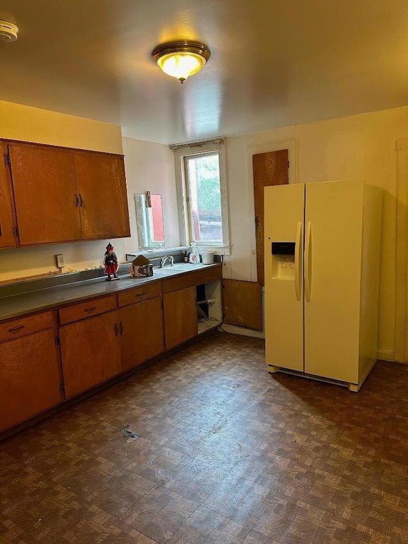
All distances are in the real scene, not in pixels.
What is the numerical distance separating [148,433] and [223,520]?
0.93 metres

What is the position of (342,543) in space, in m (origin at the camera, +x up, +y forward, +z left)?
(-1.23, 1.70, -0.62)

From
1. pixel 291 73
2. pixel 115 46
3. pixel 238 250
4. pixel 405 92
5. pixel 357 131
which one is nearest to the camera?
pixel 115 46

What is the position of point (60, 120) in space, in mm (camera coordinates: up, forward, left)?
(1310, 3242, 1236)

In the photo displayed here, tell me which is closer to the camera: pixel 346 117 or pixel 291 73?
pixel 291 73

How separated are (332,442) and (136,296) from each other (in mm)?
2017

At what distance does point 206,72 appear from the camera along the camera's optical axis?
2.40 metres

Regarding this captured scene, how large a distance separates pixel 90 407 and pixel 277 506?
1.72 m

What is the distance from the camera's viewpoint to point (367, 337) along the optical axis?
330 centimetres

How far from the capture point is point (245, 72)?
2434 mm

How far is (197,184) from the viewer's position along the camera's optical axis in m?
4.91

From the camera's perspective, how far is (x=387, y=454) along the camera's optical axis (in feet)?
7.54

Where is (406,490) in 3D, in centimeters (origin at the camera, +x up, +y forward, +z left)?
(-116, 200, -108)

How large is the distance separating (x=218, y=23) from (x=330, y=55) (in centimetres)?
80

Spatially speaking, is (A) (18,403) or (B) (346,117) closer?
(A) (18,403)

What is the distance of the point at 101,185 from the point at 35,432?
2.12m

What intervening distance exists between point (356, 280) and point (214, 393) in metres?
1.49

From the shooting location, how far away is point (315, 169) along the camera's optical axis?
3947mm

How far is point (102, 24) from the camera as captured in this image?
1772mm

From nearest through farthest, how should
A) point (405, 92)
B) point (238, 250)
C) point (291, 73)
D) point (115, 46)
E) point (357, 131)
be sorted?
point (115, 46) → point (291, 73) → point (405, 92) → point (357, 131) → point (238, 250)

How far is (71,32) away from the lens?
1838 millimetres

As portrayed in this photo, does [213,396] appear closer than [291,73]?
No

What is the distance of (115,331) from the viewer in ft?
10.8
